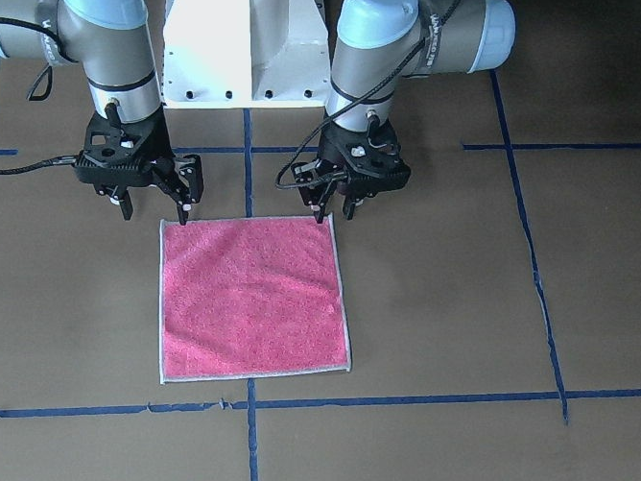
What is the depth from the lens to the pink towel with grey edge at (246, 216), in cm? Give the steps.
True span ~ 24.0 cm
Opposite edges: (161, 221), (331, 212)
Span in the image = sqrt((331 - 161)**2 + (221 - 212)**2) = 170 px
Focal length ~ 660 px
Distance from the camera = focal length * true span / span in the image = 660 * 24.0 / 170 = 93.2 cm
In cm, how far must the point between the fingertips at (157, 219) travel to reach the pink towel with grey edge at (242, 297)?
15.8
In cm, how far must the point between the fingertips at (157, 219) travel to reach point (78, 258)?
12.4
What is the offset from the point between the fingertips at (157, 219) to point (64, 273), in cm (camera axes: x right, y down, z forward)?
-12.5, 7.4, -0.6
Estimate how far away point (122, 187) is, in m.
0.840
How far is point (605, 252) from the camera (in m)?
0.954
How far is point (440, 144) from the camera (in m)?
1.016
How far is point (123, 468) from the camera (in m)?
0.793
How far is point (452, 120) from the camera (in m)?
1.034
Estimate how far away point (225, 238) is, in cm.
92.2
